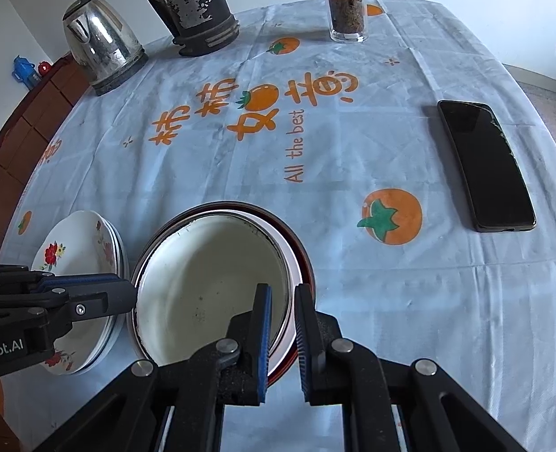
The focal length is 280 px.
Camera distance of the spot at pixel (304, 106)? A rough figure will do. Answer: 298 mm
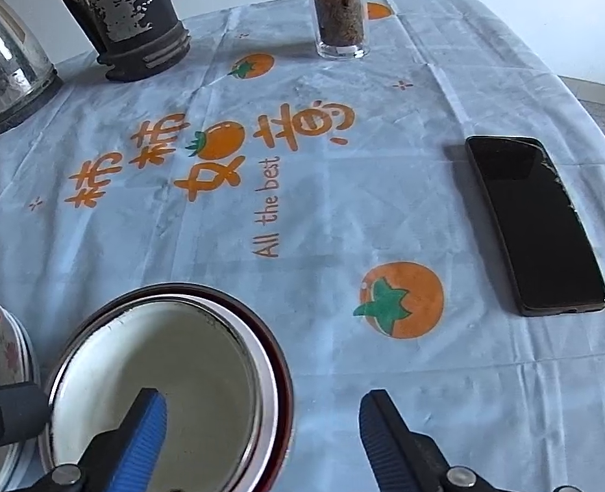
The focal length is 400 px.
Camera distance of the spot at pixel (288, 230)? A rough figure will do. Answer: 281 mm
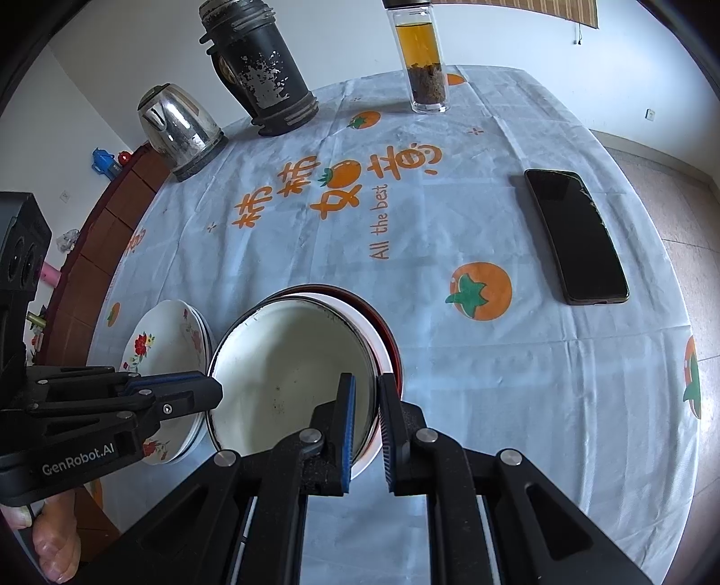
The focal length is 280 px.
Camera distance of the spot at pixel (164, 318)? A rough figure will do. Answer: 256 mm
